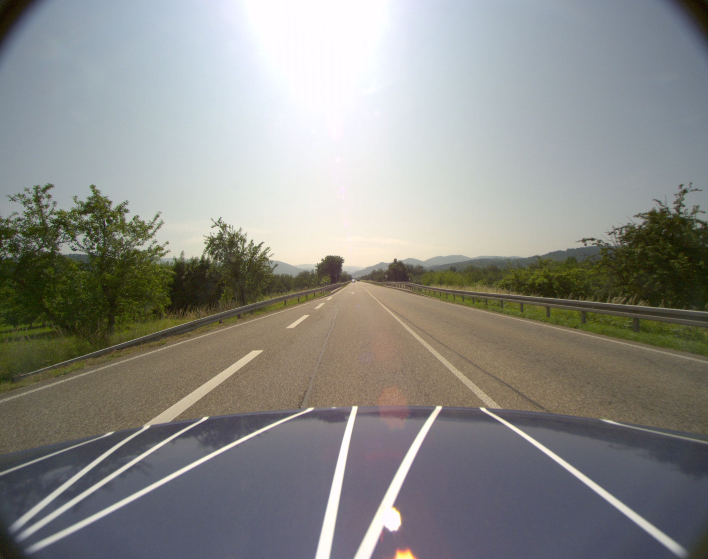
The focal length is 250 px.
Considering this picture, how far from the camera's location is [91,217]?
850 cm

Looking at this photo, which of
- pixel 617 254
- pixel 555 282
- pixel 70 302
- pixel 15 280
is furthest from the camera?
pixel 555 282

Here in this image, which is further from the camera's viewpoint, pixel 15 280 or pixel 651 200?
pixel 651 200

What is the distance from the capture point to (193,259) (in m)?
37.6

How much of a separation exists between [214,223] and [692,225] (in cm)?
2552

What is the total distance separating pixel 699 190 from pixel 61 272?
89.1 ft

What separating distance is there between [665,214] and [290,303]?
22.7 metres

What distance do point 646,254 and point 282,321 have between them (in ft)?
57.3

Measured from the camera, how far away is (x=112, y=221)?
950cm

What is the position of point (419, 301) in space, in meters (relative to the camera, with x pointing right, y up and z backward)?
(4.47, -1.30, -17.21)

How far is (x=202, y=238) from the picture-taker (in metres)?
16.8

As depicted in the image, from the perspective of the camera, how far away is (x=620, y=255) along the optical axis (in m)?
13.9

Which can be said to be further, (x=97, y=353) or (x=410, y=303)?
(x=410, y=303)

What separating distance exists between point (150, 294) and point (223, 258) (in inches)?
271

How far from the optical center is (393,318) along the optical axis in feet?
33.5

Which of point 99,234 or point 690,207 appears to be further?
point 690,207

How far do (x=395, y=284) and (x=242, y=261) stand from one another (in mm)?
29009

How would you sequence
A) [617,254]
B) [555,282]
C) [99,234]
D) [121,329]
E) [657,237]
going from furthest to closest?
[555,282], [617,254], [657,237], [121,329], [99,234]

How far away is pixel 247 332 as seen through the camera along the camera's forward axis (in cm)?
879

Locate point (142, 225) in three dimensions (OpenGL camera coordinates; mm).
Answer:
(-7592, 2039, -8869)

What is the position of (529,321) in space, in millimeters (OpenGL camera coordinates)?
(6292, -1412, -8996)

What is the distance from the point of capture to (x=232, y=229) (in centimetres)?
1685

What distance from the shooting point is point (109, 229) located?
920cm
